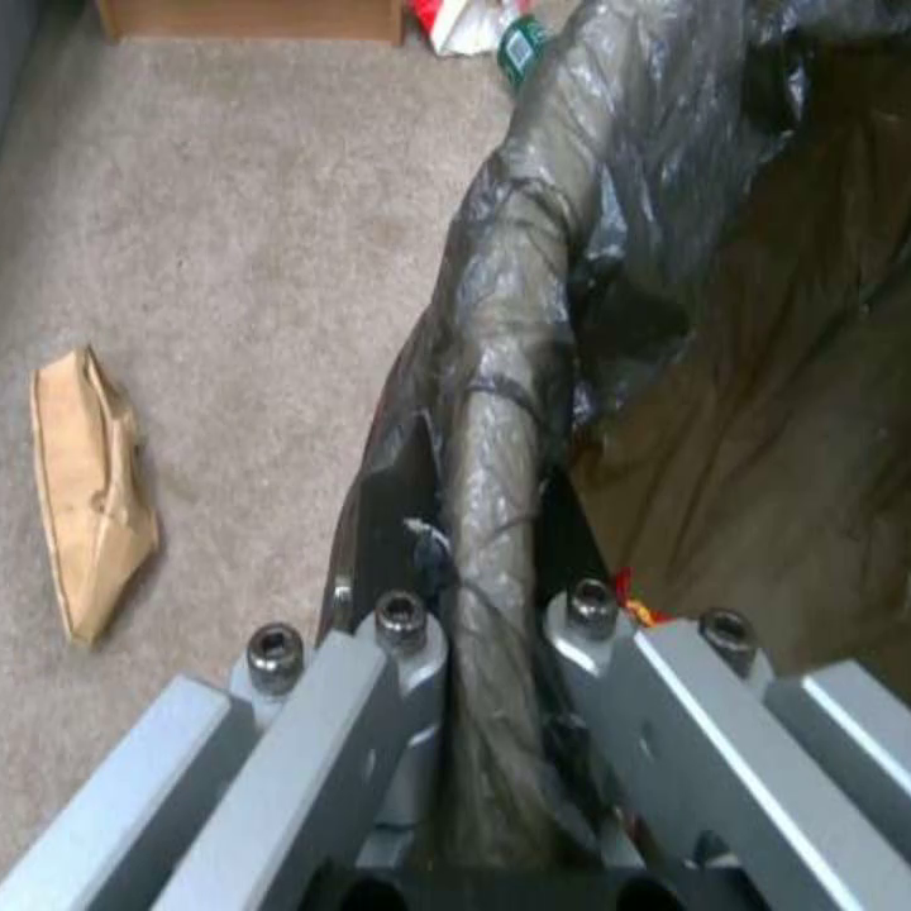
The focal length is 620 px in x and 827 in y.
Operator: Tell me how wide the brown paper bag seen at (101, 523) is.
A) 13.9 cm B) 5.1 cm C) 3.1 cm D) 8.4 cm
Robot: D
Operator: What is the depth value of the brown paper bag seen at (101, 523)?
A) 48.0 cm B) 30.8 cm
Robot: A
